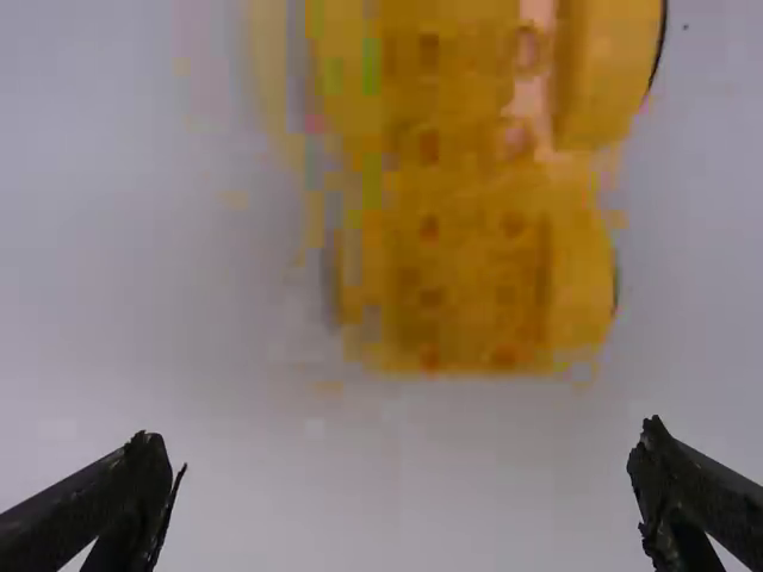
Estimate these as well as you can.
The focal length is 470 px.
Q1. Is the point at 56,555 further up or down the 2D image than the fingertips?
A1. down

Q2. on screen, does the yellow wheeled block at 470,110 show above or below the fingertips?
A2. above

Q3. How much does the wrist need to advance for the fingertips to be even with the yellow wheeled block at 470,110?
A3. about 17 millimetres

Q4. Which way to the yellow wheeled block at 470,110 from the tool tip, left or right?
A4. right

